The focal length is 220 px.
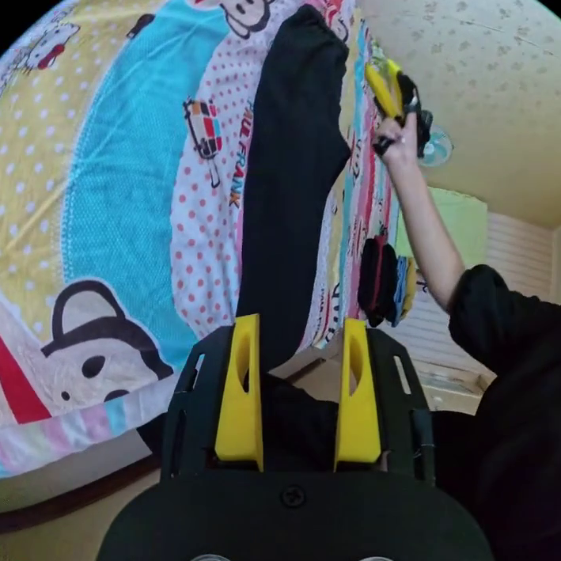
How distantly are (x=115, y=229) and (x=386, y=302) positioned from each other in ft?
3.230

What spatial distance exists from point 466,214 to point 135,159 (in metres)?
2.778

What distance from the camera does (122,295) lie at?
167mm

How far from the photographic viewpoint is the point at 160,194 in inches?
7.64

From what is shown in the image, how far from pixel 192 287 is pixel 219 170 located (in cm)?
14.0

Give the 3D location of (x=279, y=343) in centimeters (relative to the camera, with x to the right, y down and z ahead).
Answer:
(-0.2, 11.5, 39.8)

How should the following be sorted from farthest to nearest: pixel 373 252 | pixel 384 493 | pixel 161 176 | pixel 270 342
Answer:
pixel 373 252 → pixel 270 342 → pixel 161 176 → pixel 384 493

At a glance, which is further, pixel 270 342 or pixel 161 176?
pixel 270 342

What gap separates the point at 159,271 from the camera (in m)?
0.202

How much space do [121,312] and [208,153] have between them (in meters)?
0.186

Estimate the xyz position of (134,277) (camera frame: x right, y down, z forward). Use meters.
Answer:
(-0.130, -0.008, 0.179)

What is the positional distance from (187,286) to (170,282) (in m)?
0.022

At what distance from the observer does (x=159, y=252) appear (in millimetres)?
200

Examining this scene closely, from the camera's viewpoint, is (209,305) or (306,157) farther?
(306,157)

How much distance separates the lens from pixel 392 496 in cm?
3.3

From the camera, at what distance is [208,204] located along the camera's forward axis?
0.803 ft

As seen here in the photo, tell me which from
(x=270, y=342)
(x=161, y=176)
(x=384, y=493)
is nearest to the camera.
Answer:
(x=384, y=493)

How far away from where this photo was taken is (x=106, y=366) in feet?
0.493

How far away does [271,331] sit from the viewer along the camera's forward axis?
0.372 m

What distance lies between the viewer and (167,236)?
205 mm

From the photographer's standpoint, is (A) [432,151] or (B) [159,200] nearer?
(B) [159,200]

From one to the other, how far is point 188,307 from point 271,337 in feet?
0.588

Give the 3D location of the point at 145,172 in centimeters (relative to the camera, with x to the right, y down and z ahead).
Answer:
(-12.3, -10.2, 17.5)
